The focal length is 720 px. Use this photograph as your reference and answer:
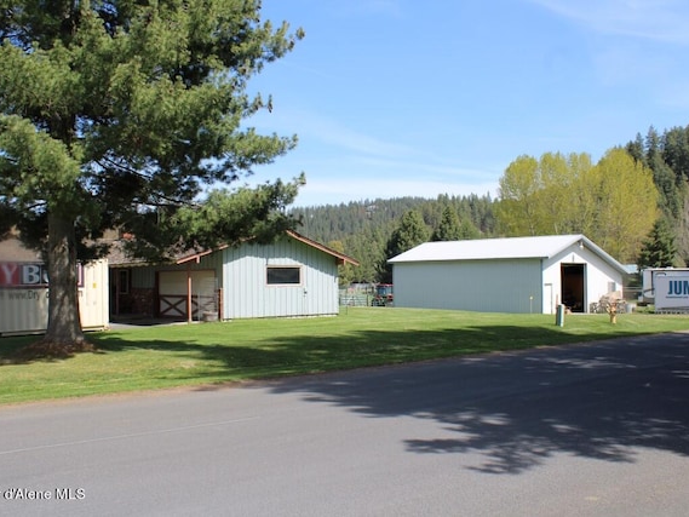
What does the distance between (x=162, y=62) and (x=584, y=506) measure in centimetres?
1176

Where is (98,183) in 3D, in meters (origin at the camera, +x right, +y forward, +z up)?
(-5.92, 17.24, 1.81)

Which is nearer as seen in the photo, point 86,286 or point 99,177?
point 99,177

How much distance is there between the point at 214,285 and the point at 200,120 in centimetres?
1810

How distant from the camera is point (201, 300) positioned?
32912mm

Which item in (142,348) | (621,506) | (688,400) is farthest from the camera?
(142,348)

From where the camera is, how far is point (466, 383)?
13037 millimetres

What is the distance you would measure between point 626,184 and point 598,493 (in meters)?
59.7

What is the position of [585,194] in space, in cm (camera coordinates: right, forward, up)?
(2088, 6201, 556)

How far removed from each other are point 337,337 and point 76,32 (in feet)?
40.9

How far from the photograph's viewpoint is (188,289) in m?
31.1

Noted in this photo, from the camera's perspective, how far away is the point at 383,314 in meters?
36.2

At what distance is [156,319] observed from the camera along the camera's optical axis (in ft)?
112

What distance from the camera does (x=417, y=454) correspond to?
24.4ft

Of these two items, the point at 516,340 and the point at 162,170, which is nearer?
the point at 162,170

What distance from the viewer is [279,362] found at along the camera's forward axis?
58.0ft

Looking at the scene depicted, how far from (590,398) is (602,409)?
959 mm

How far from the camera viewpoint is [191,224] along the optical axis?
1632 centimetres

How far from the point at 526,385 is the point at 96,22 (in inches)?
416

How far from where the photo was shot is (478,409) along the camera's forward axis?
1002cm

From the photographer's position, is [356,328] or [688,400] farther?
[356,328]

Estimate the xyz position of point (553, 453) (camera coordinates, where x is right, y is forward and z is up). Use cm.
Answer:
(218, 746, -203)

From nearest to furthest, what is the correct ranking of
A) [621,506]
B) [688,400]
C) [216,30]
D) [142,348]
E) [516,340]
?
[621,506]
[688,400]
[216,30]
[142,348]
[516,340]
